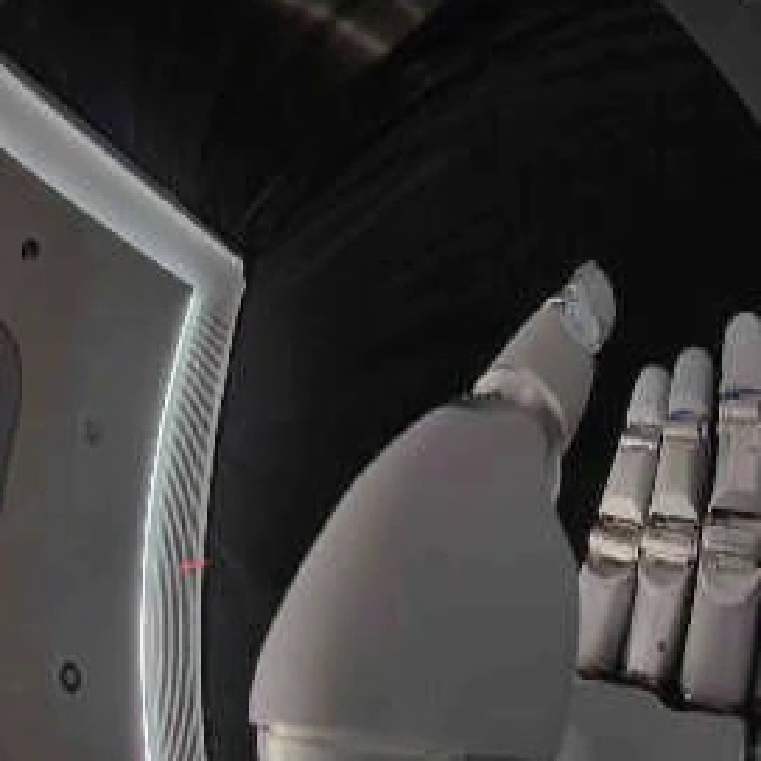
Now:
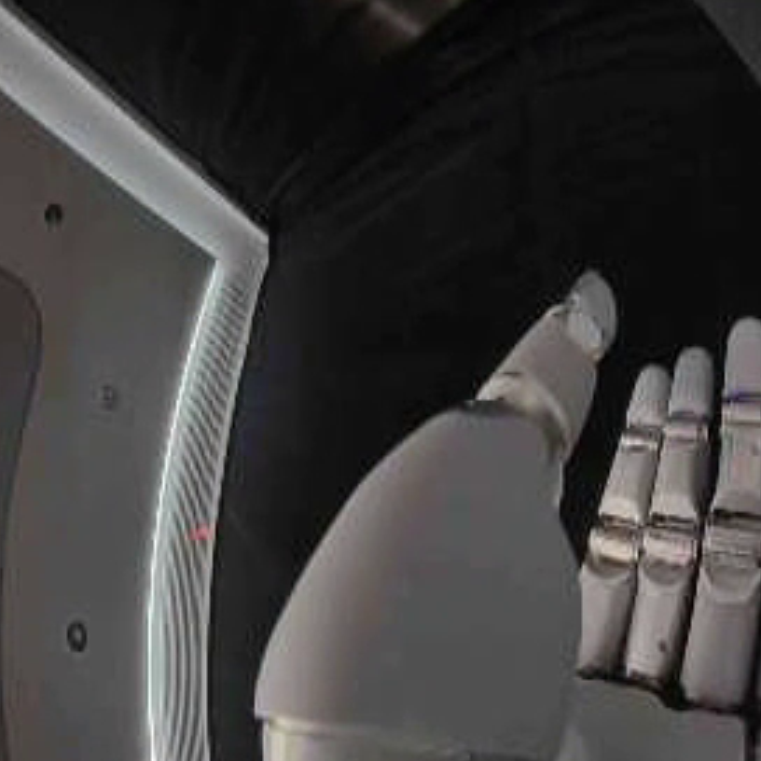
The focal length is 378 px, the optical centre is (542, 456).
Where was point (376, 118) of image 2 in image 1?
[348, 137]
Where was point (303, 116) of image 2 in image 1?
[275, 138]
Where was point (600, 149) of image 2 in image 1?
[570, 152]
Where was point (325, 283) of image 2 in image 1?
[304, 305]
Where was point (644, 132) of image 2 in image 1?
[613, 132]
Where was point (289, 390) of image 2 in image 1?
[271, 413]
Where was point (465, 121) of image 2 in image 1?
[437, 134]
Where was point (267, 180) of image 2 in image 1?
[241, 205]
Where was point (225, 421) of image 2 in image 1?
[208, 448]
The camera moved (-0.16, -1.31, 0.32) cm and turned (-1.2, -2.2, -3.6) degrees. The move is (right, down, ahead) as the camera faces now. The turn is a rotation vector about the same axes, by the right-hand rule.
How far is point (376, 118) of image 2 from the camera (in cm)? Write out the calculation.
Same point in image 1: (348, 137)
Lens distortion: too large to triangulate
Depth by eye ≈ 110.6 cm
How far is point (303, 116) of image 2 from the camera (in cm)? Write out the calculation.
Same point in image 1: (275, 138)
Lens distortion: too large to triangulate
Depth by eye ≈ 102.4 cm
